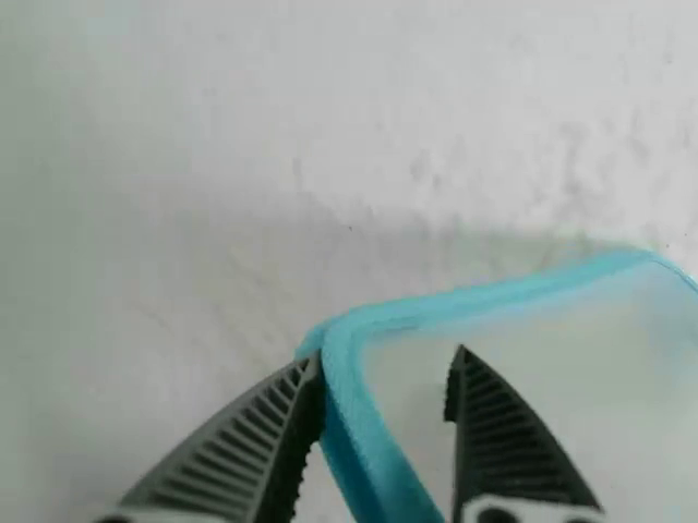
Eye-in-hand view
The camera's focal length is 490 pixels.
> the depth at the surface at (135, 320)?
Approx. 24.3 centimetres.
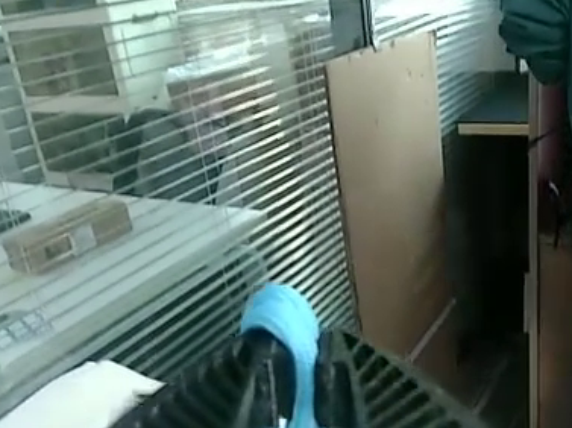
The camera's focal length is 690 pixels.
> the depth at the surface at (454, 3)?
Approx. 145.5 centimetres.
